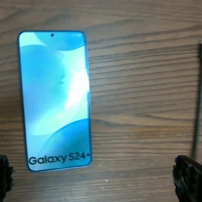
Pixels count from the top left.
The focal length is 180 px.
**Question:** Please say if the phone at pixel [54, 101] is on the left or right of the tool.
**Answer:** Left

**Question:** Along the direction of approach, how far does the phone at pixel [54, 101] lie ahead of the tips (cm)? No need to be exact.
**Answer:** 11 centimeters

